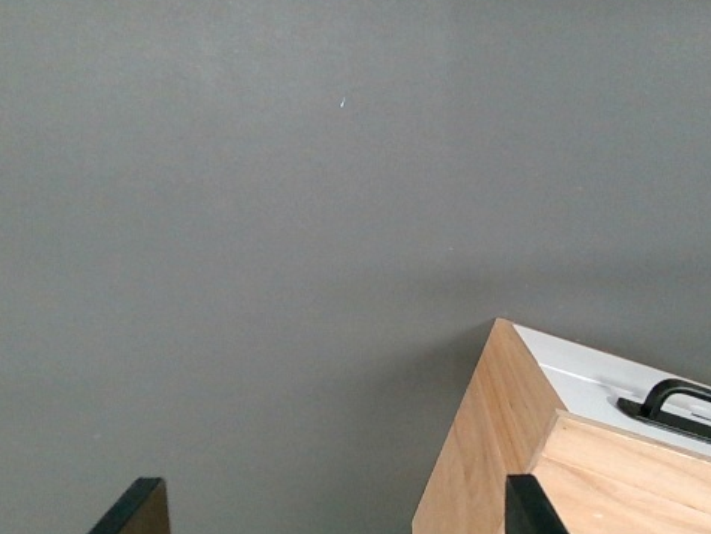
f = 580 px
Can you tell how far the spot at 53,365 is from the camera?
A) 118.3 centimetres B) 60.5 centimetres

B

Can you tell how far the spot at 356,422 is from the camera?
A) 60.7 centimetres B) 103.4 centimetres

A

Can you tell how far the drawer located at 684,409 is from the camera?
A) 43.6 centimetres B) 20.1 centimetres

A

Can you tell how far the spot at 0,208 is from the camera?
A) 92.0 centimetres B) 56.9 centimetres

B

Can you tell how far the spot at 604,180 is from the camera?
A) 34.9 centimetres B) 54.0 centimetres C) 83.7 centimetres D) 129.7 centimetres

B

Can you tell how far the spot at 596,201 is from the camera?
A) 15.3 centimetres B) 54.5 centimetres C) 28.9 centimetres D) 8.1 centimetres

B

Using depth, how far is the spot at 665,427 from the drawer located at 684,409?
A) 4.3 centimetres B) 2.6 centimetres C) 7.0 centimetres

A

